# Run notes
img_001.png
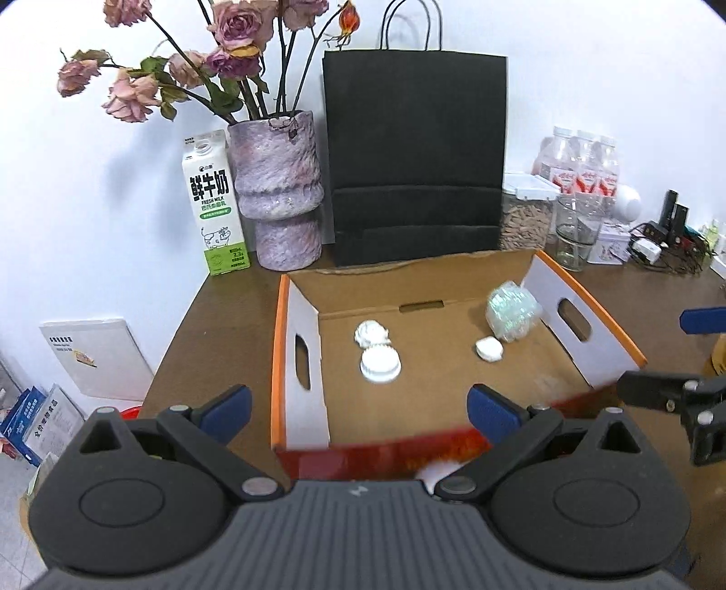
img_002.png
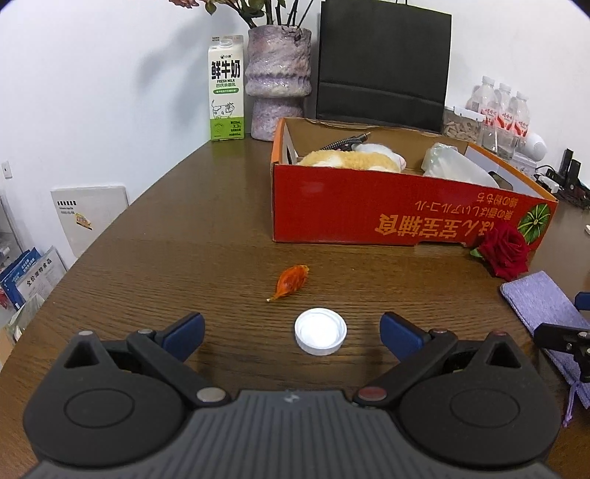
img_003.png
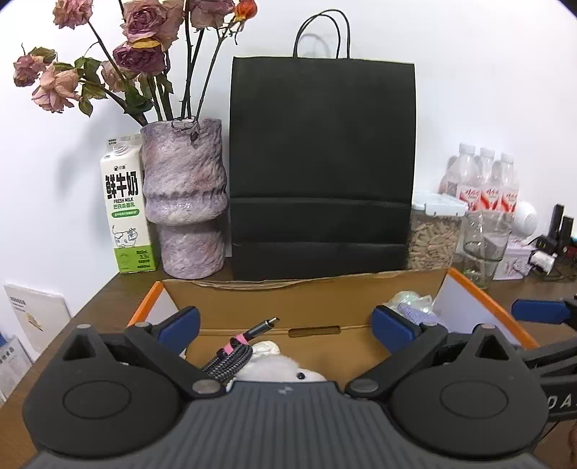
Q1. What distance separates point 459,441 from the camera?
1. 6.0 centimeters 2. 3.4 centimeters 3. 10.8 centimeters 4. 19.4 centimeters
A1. 2

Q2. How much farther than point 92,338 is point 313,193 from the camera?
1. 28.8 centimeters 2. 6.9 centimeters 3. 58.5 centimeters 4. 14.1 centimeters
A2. 1

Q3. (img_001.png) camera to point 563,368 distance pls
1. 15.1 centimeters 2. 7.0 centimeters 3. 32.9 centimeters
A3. 3

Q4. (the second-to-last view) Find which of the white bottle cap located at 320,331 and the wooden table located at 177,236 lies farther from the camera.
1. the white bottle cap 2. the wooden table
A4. 2

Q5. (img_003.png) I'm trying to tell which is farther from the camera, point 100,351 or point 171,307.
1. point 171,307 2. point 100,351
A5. 1

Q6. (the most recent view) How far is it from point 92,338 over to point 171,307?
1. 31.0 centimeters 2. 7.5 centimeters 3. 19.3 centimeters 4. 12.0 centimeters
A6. 3

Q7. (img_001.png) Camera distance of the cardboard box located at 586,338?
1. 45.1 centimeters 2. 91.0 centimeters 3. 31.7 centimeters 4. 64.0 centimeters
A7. 3

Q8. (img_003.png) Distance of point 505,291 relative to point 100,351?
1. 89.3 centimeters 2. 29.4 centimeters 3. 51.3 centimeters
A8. 3

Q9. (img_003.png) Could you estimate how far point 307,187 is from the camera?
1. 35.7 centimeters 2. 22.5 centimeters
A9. 1

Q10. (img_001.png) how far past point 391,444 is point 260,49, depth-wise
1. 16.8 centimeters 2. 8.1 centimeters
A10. 2

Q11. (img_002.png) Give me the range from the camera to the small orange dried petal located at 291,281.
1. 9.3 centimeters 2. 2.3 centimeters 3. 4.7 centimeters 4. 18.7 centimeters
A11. 4

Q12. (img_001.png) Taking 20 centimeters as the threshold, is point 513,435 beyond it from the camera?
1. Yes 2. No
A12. 2

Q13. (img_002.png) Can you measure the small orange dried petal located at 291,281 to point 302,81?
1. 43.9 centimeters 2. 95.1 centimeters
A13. 1

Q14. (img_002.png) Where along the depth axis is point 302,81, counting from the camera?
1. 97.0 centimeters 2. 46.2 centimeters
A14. 2

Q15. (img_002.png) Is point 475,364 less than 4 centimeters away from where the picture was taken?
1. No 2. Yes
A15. 1

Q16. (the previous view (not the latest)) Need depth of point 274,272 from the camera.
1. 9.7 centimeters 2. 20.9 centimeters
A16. 2

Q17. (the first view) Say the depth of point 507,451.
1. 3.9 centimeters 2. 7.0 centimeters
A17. 2

